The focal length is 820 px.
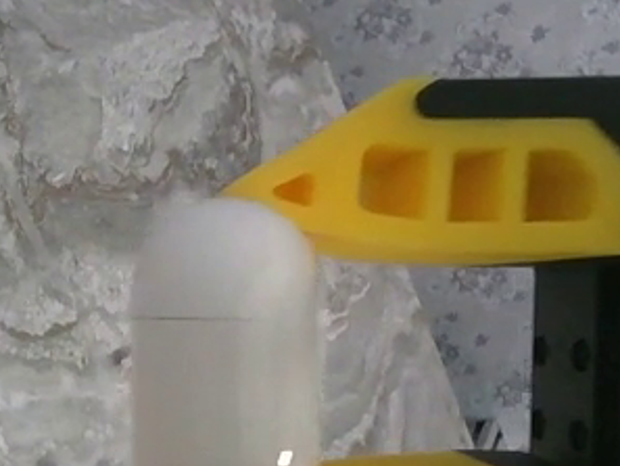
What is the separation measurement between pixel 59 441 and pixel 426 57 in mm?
474

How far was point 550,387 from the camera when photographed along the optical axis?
0.17m

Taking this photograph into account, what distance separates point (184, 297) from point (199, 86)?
40.0 cm

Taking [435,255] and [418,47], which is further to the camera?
[418,47]

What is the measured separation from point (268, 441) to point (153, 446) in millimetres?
13

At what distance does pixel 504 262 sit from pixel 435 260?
12mm

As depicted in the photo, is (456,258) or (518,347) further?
(518,347)

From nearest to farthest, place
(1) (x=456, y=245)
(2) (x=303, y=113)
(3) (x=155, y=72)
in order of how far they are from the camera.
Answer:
(1) (x=456, y=245)
(3) (x=155, y=72)
(2) (x=303, y=113)

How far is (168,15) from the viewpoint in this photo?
0.47 meters

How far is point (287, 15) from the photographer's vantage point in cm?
60.0

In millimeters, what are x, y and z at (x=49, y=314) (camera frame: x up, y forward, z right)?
(-33, 328, -106)

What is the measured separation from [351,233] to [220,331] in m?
0.04

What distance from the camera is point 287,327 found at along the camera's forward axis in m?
0.09

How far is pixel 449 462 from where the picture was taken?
15.6 centimetres

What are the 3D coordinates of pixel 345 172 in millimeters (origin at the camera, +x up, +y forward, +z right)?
(9, 122, 5)

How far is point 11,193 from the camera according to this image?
0.33 metres

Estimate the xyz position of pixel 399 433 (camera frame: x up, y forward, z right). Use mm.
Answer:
(-141, 571, 63)

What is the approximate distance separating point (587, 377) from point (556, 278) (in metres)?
0.02

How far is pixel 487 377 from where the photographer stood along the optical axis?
0.74m

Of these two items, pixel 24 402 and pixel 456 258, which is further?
pixel 24 402

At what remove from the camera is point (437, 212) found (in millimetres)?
122

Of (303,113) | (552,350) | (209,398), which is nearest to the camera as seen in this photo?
(209,398)

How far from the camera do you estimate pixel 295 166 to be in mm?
122
